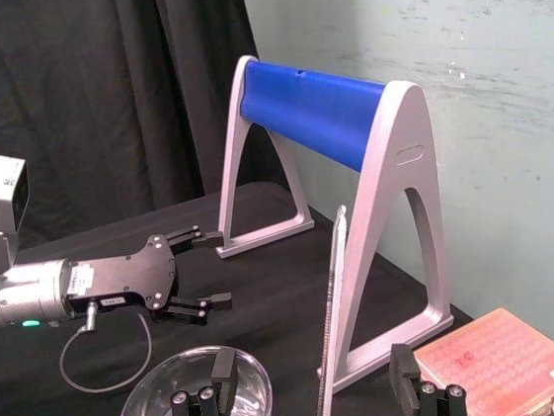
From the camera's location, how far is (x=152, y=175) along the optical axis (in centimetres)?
105.4

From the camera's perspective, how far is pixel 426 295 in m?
0.47

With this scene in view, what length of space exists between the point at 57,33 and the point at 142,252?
2.951 feet

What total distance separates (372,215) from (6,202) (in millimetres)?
251

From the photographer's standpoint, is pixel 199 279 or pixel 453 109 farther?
pixel 453 109

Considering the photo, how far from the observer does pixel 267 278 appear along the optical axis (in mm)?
531

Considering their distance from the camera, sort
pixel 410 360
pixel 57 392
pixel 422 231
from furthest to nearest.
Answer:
1. pixel 57 392
2. pixel 422 231
3. pixel 410 360

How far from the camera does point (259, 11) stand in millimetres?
1219

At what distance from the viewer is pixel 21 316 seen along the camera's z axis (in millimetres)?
340

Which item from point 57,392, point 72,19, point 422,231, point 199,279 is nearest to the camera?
point 422,231

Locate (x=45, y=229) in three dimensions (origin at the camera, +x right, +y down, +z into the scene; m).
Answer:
(-0.726, 0.069, 1.239)

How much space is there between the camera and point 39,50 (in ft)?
3.37

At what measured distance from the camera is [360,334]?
16.79 inches

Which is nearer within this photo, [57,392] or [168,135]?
[57,392]

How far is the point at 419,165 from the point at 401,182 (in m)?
0.02

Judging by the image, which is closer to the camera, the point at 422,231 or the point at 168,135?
the point at 422,231

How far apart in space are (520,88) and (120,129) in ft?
3.05

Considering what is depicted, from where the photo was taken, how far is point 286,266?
55.2 centimetres

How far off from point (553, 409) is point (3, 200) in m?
0.44

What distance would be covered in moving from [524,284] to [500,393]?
0.44 m

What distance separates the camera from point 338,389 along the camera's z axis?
0.36 meters

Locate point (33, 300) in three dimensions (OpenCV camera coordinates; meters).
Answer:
(-0.210, 0.080, 0.338)

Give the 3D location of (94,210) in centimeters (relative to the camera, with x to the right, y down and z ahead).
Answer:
(-56.3, 1.0, 121.6)
